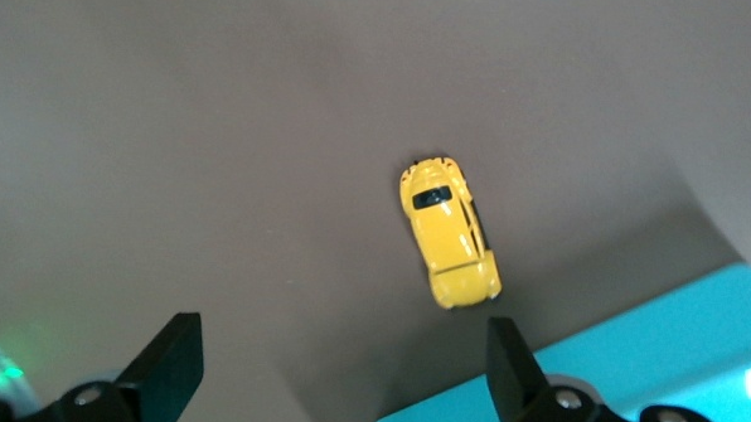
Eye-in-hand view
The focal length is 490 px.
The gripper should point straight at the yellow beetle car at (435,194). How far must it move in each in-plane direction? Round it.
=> 5cm to the right, then 1cm up
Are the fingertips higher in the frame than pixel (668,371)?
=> yes
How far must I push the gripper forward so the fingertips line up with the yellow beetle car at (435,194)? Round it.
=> 15cm
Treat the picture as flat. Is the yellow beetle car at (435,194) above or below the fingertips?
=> above
